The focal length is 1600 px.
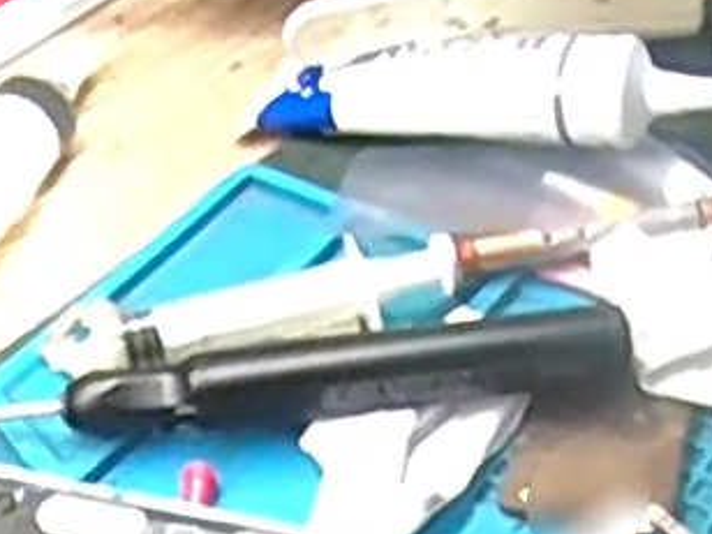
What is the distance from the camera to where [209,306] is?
1.229ft

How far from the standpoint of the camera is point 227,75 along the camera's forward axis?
49.0 centimetres

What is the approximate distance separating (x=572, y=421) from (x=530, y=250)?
0.173 ft

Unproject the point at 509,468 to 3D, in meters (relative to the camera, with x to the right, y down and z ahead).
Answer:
(0.034, 0.044, 0.351)

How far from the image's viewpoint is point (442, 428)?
356 mm

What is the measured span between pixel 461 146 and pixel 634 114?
5.0cm

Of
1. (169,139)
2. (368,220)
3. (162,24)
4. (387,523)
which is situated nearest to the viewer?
(387,523)

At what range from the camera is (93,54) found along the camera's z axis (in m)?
0.497

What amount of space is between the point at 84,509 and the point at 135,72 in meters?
0.189

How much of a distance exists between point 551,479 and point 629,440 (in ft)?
0.067

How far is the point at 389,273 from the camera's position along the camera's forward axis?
0.383m

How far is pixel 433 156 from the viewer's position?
1.444ft

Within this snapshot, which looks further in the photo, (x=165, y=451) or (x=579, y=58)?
(x=579, y=58)

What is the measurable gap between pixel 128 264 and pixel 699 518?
6.33 inches

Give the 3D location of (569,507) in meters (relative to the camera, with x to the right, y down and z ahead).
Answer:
(0.046, 0.052, 0.341)

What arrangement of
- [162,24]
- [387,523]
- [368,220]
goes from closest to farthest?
[387,523], [368,220], [162,24]

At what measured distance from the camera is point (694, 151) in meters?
0.445

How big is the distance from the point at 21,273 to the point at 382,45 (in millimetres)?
118

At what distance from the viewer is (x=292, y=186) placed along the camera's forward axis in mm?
431

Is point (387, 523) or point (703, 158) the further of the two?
point (703, 158)

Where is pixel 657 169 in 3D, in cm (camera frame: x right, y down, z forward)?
(8.0, -2.6, 42.0)

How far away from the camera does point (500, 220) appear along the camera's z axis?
42.6cm
